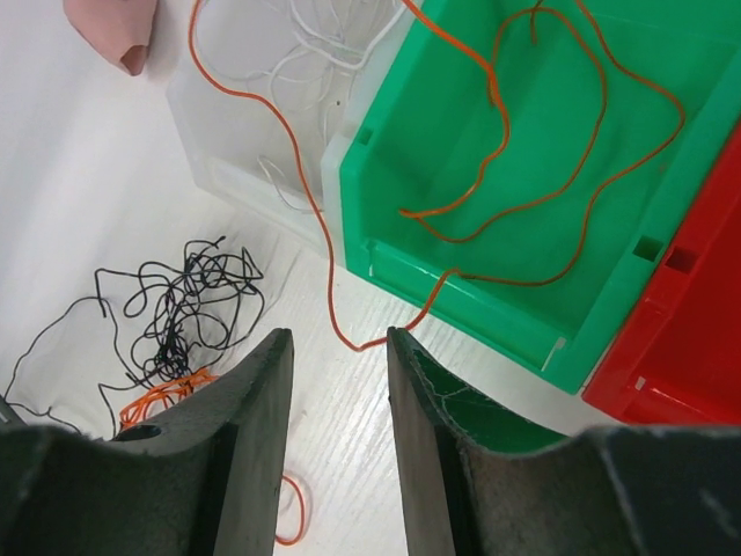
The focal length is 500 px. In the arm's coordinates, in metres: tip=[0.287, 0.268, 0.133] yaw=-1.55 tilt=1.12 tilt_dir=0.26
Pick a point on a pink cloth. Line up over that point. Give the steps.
Pink cloth: pixel (111, 22)
Going straight down, the gripper lands at: (445, 350)
Error right in the image ≈ -0.218 m
Error up in the image ≈ 0.233 m
Image right, in the arm's axes = (cos(yaw), sin(yaw)) = (cos(-1.55), sin(-1.55)) = (0.021, -1.000)
Image up, in the arm's axes = (-sin(yaw), cos(yaw)) = (1.000, 0.021)
Move = error right × image right + error up × image up = -0.218 × (0.021, -1.000) + 0.233 × (1.000, 0.021) = (0.228, 0.223) m
Target = tip + move = (0.287, 0.268) + (0.228, 0.223) = (0.515, 0.491) m
Length of the move = √(0.228² + 0.223²) = 0.319 m
Lined up already (within 0.02 m)? 0.319 ≥ 0.02, so no
